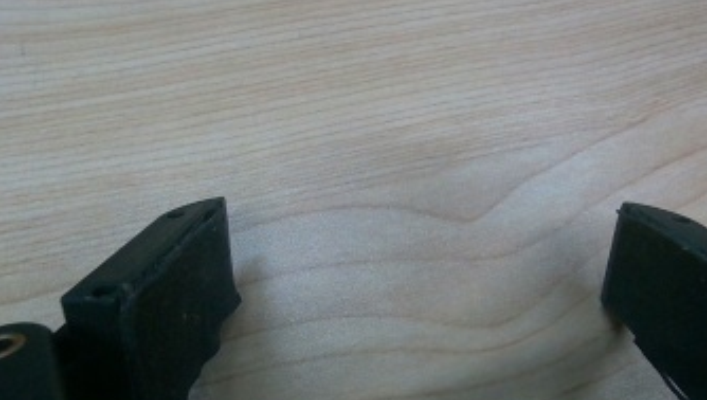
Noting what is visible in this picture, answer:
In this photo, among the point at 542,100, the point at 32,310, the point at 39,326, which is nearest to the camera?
the point at 39,326

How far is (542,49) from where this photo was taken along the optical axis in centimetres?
17.1

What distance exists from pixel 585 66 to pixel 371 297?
118mm

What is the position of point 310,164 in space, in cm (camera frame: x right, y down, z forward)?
(-1.4, -1.2, 15.0)

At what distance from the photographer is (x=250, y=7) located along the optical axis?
178mm

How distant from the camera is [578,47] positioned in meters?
0.17

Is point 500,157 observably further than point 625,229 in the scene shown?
Yes

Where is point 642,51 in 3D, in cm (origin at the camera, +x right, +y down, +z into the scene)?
(11.1, -5.7, 17.2)

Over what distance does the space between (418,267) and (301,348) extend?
41 mm

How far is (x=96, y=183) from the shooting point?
147mm

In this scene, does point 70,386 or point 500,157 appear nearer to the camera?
point 70,386

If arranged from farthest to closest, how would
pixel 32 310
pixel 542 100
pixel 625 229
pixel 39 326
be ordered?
1. pixel 542 100
2. pixel 32 310
3. pixel 625 229
4. pixel 39 326

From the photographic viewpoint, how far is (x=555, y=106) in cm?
16.0

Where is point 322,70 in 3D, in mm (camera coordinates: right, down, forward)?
(-11, -46, 165)

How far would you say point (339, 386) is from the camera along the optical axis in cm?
12.3

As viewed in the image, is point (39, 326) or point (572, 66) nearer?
point (39, 326)

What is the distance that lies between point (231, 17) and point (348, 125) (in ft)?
0.21

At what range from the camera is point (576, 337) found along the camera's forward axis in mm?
127

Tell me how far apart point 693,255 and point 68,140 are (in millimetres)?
171

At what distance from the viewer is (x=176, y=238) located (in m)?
0.08

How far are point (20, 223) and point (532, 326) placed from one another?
0.15 metres

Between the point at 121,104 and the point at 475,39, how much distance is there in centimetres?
12.8

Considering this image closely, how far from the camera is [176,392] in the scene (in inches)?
3.08
